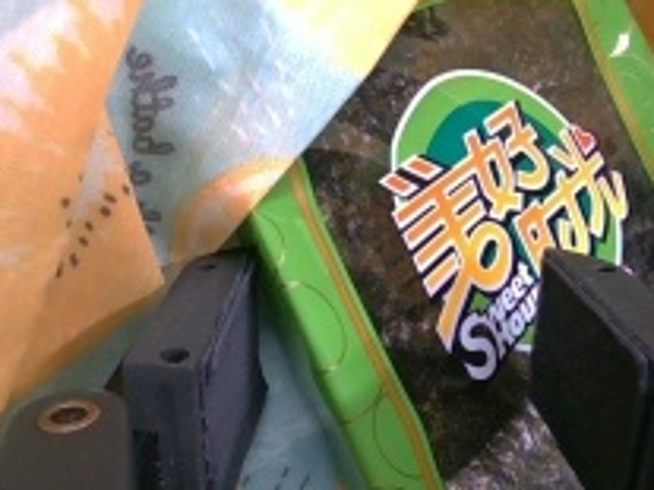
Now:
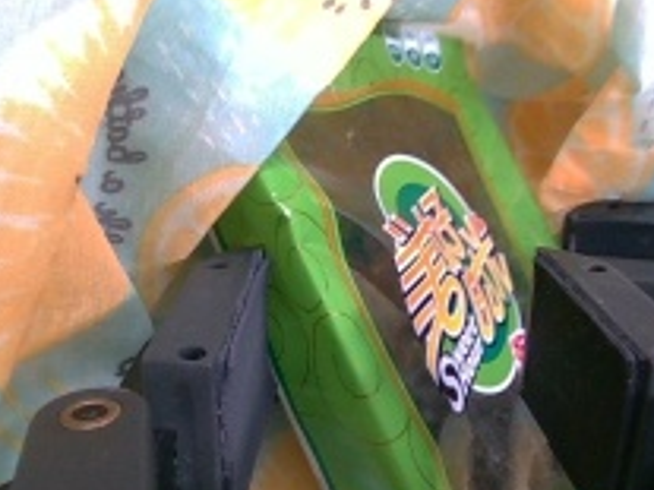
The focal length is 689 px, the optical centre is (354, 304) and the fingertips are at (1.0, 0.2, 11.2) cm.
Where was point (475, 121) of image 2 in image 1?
[600, 3]
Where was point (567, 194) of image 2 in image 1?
out of view
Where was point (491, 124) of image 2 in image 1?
[620, 3]
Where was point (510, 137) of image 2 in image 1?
[642, 15]
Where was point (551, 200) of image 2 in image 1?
out of view
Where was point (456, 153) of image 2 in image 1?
[564, 50]
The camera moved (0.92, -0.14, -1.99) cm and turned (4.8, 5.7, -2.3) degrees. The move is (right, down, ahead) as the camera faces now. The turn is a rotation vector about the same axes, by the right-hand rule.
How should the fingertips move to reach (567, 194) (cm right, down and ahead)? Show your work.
In image 1: out of view, so can't triangulate
Depth by eye ≈ 17.1 cm
Right of the camera = (x − centre x) × depth / focal length = (567 − 354) × 17.1 / 689 = 5.3 cm
Down from the camera = (y − centre y) × depth / focal length = (194 − 304) × 17.1 / 689 = -2.7 cm
From the fingertips = (right, down, depth) − fingertips = (5.3, -2.7, 17.1) − (1.0, 0.2, 11.2) = (4.3, -2.9, 5.9) cm
Would the fingertips close on that exact spot? no
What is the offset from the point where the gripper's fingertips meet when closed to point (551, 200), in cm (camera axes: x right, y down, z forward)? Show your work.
In image 1: out of view, so can't triangulate
Depth by eye ≈ 17.4 cm
Right of the camera = (x − centre x) × depth / focal length = (551 − 354) × 17.4 / 689 = 5.0 cm
Down from the camera = (y − centre y) × depth / focal length = (200 − 304) × 17.4 / 689 = -2.6 cm
From the fingertips = (right, down, depth) − fingertips = (5.0, -2.6, 17.4) − (1.0, 0.2, 11.2) = (4.0, -2.8, 6.2) cm
Would the fingertips close on that exact spot? no
